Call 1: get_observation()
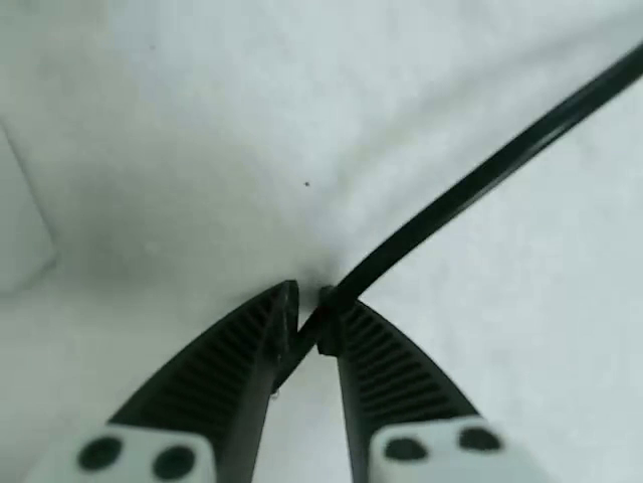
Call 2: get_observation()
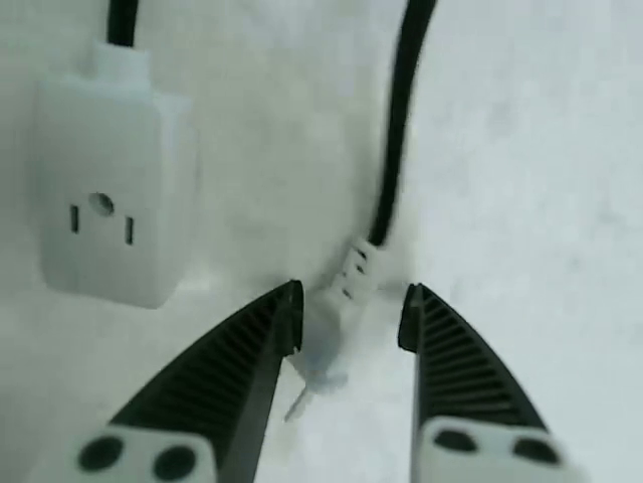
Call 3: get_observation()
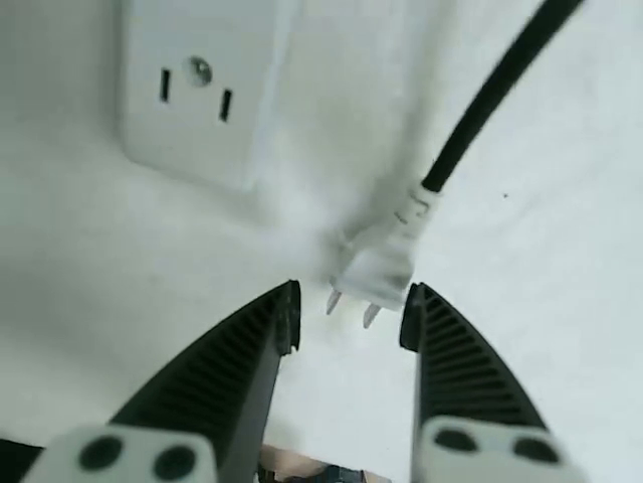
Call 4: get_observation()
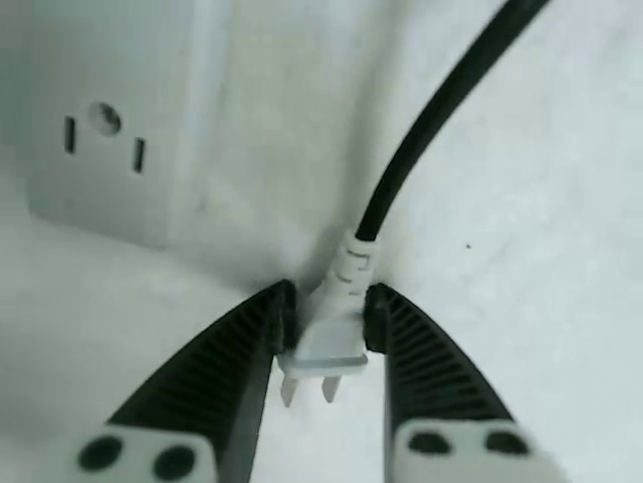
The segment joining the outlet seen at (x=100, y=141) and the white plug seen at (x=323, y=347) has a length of 2.9 in.
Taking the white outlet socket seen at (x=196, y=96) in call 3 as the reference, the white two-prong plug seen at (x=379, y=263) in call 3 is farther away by 1.3 in.
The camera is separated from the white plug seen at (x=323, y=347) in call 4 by 4.8 in.
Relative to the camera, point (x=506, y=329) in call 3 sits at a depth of 6.0 in.
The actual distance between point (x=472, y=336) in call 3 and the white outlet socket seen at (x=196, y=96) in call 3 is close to 3.1 in.
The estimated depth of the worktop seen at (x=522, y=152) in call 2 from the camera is 4.0 in.
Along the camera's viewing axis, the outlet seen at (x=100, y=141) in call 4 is 3.6 in out.
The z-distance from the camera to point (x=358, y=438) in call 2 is 5.5 in.
